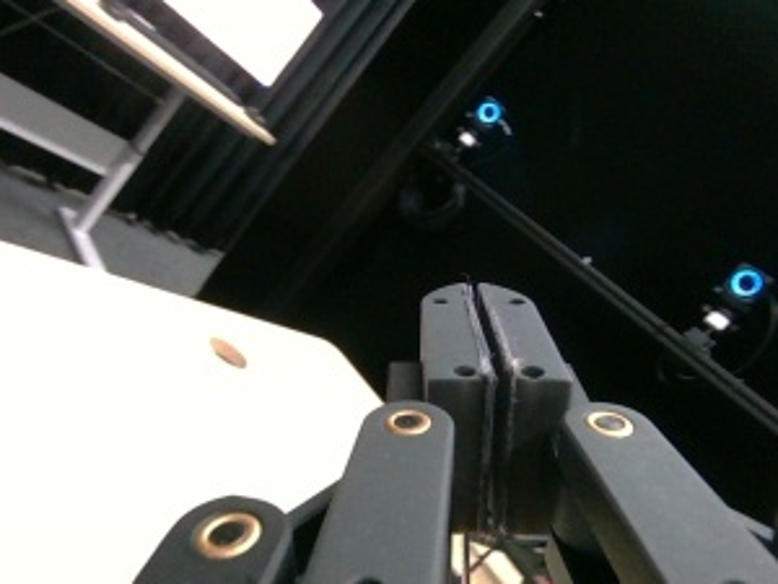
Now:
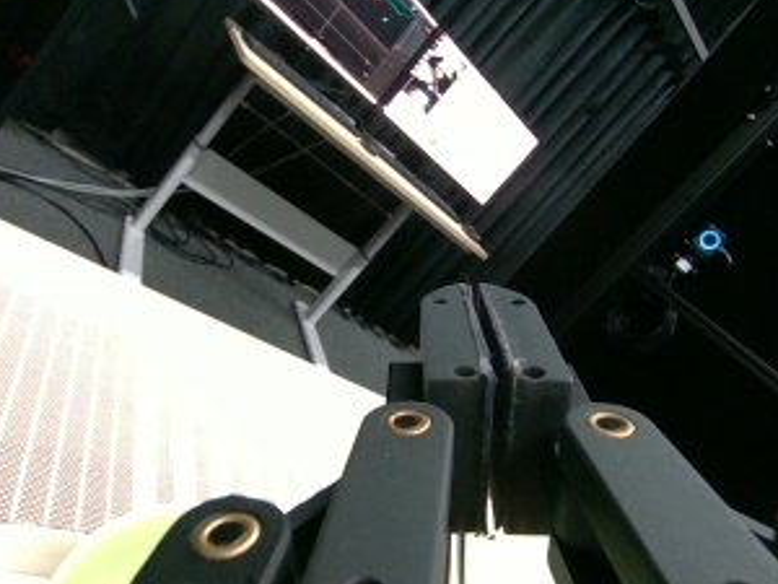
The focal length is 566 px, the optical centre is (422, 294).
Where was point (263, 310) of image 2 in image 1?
[14, 219]
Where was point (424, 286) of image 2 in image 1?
[219, 181]
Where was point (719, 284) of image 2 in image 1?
[500, 155]
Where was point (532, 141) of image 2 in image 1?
[317, 13]
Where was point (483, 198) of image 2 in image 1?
[268, 81]
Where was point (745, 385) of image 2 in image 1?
[522, 247]
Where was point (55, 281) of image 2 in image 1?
out of view
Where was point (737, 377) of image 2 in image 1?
[515, 241]
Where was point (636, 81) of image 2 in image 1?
out of view
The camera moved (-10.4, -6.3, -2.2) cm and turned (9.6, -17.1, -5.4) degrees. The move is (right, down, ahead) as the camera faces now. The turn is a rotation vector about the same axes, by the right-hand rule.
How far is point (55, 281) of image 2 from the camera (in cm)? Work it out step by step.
In image 1: out of view, so can't triangulate
Estimated depth ≈ 35.9 cm
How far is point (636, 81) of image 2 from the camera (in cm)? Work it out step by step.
In image 1: out of view, so can't triangulate
Estimated depth ≈ 259.6 cm
